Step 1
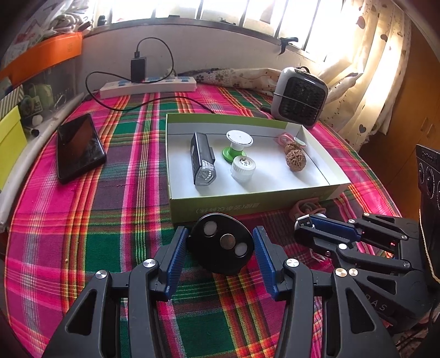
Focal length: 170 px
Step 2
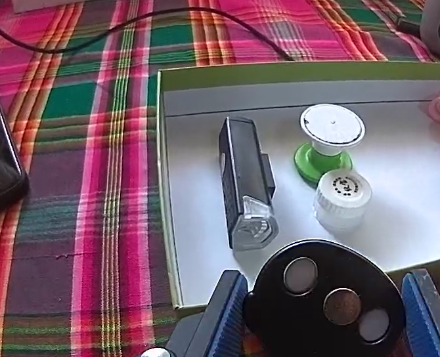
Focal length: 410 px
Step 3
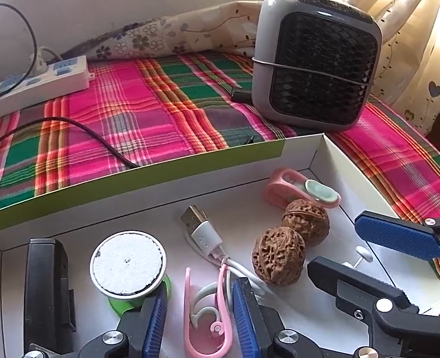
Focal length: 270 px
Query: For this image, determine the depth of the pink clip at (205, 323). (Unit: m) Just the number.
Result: 0.116
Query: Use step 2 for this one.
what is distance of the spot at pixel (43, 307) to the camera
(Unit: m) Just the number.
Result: 0.172
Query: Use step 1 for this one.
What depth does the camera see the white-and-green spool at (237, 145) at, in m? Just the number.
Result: 0.202
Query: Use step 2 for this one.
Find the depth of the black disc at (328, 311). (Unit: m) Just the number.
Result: 0.109
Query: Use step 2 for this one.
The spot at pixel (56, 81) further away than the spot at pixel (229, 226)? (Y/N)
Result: Y.
